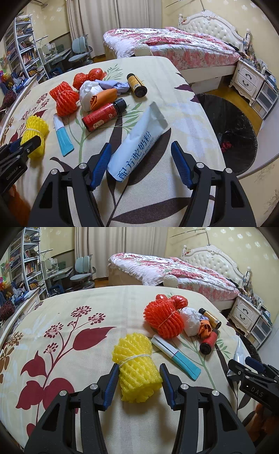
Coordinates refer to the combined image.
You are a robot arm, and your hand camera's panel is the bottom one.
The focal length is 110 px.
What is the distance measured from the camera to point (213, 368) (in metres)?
0.145

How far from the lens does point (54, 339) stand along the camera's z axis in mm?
168

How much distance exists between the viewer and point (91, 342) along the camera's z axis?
6.75 inches

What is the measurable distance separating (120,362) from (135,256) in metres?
2.129

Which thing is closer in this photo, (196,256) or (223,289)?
(223,289)

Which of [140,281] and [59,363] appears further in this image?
[140,281]

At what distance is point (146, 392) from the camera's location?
0.097 meters

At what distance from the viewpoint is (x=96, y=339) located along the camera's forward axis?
0.175 metres

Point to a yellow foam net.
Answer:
(138, 368)

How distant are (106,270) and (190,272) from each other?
7.647 feet

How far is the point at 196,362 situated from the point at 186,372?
2.9 centimetres

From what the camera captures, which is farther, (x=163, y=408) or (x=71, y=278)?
(x=71, y=278)

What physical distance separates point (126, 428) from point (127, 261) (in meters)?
1.349

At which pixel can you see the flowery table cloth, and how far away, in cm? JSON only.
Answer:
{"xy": [73, 297], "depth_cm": 30.4}

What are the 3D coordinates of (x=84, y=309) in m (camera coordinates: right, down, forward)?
(-0.144, -0.080, 0.246)

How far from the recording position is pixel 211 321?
218mm

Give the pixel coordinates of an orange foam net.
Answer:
(164, 318)

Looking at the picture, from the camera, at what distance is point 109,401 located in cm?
7.1

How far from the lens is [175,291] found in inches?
13.87

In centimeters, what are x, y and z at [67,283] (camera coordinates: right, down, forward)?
(-175.2, -136.3, 189.3)
